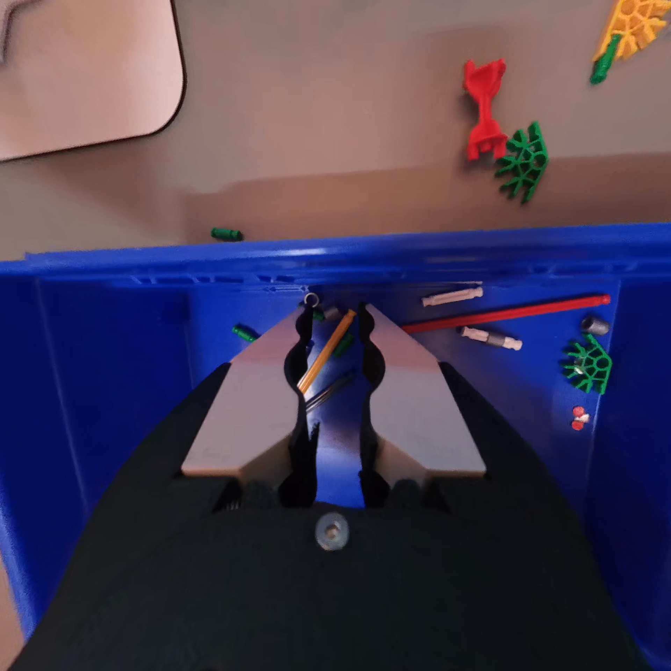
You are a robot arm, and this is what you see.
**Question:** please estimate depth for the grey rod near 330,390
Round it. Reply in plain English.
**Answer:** From the viewpoint of this photo, the grey rod near 330,390 is 18 cm away.

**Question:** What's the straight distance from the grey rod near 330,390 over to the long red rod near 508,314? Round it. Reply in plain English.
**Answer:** Between the grey rod near 330,390 and the long red rod near 508,314, the distance is 11 cm.

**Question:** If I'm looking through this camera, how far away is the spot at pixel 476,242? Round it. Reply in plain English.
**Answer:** As far as I can tell, the spot at pixel 476,242 is 7 cm from the camera.

